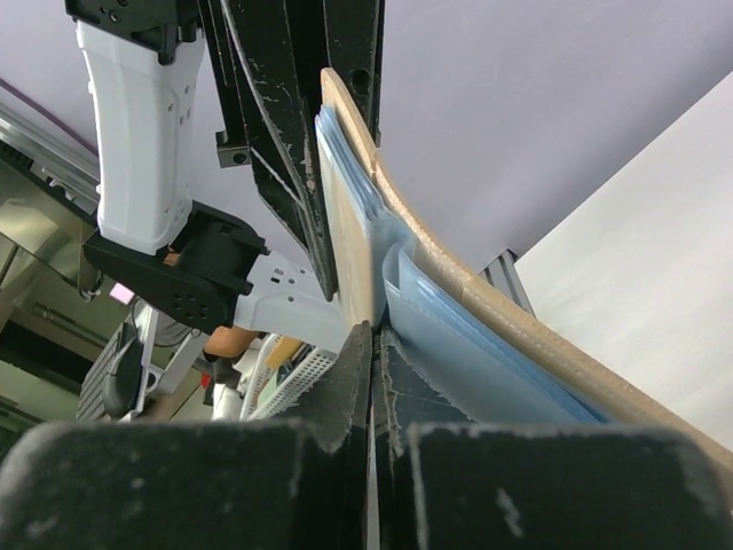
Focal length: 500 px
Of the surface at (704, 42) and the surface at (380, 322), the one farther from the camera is the surface at (704, 42).
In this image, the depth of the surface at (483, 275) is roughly 31 inches.
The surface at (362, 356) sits 4 inches from the camera.
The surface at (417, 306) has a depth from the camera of 5 inches.
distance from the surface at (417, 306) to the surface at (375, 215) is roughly 1 inch
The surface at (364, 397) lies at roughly 4 inches from the camera.
